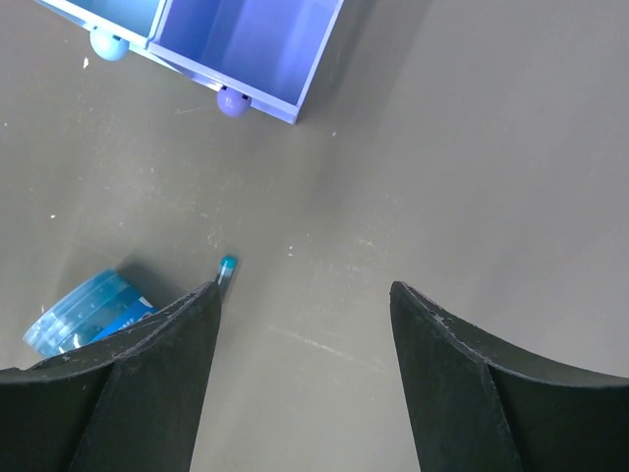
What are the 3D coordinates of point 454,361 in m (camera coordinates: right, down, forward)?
(0.031, 0.027, 0.084)

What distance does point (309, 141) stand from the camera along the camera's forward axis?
0.853 ft

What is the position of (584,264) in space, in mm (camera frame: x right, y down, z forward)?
(198, 18, 279)

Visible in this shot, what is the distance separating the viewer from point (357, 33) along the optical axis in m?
0.25

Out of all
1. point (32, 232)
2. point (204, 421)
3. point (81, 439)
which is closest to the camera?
point (81, 439)

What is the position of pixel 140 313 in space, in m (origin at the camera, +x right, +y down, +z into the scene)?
(-0.112, 0.048, 0.246)

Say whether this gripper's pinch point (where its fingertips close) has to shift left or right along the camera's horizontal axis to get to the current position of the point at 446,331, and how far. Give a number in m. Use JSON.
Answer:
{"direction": "right", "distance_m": 0.037}

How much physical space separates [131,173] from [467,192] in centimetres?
23.3

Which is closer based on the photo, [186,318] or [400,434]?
[186,318]

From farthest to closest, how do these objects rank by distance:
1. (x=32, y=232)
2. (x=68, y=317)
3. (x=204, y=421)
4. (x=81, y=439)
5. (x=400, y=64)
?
(x=204, y=421), (x=32, y=232), (x=400, y=64), (x=68, y=317), (x=81, y=439)

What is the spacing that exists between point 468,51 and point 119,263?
0.28 m

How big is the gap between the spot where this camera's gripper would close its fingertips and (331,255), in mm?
129

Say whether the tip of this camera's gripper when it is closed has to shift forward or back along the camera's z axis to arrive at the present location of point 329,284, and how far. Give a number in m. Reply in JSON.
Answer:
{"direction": "forward", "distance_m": 0.133}

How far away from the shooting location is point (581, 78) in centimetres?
25.2

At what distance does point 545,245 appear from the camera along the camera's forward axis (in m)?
0.28

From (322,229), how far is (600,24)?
0.731ft

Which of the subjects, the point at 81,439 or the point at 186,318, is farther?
the point at 186,318

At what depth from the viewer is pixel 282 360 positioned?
0.966 ft

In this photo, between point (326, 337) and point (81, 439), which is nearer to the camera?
point (81, 439)

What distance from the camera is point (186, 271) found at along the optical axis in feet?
0.92

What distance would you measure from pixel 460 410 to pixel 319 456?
27.4 centimetres

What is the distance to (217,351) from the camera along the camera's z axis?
0.29 m

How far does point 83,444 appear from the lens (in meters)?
0.06

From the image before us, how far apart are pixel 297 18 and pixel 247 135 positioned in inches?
3.12

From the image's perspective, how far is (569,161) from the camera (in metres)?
0.26

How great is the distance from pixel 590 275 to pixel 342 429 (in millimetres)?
222

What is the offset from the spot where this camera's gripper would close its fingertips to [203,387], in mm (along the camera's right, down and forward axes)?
(-33, 29, -23)
